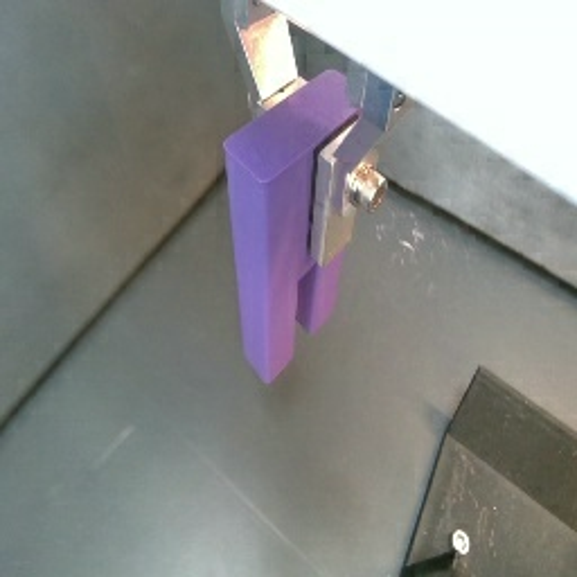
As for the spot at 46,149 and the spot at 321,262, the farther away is the spot at 46,149.
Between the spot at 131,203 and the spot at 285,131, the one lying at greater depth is the spot at 131,203.
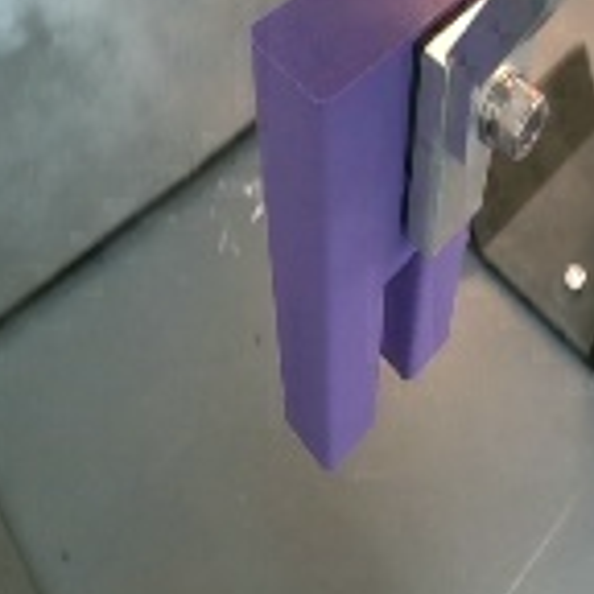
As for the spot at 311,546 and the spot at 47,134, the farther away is the spot at 47,134.
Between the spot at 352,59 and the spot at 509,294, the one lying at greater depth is the spot at 509,294.
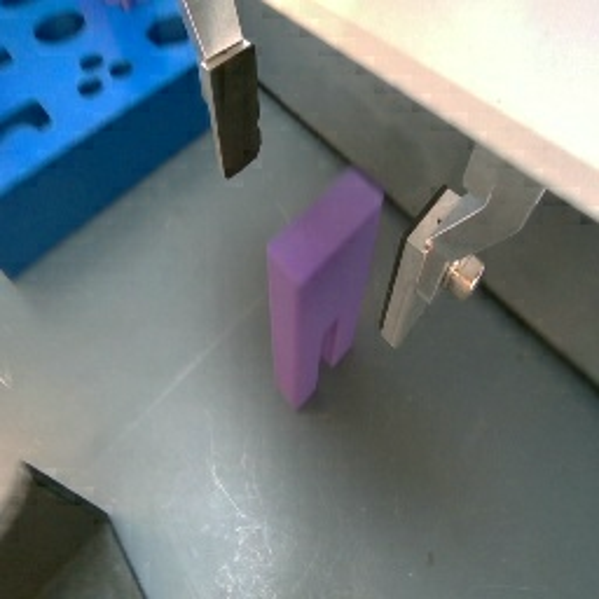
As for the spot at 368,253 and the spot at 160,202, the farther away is the spot at 160,202.
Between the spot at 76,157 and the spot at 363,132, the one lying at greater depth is the spot at 363,132.
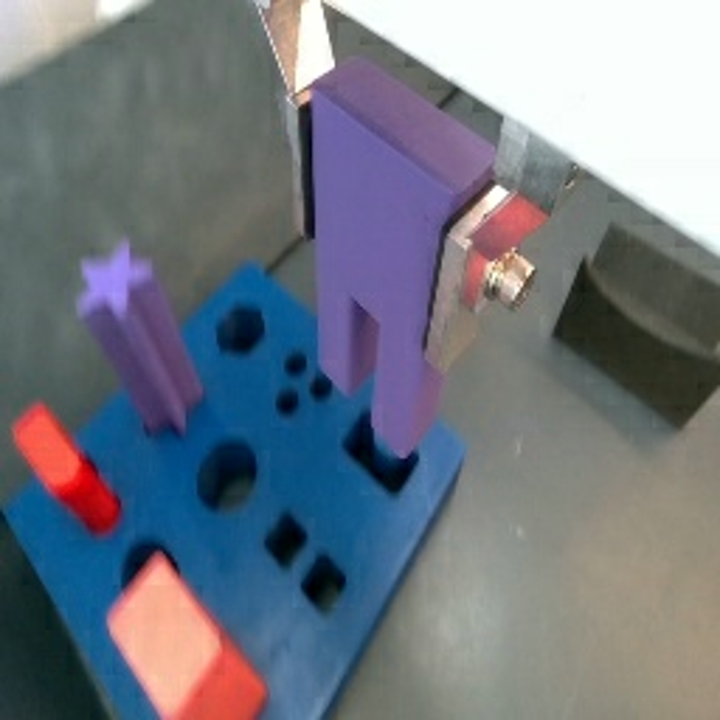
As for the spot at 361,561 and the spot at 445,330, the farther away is the spot at 361,561.
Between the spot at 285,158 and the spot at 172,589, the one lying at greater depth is the spot at 285,158.
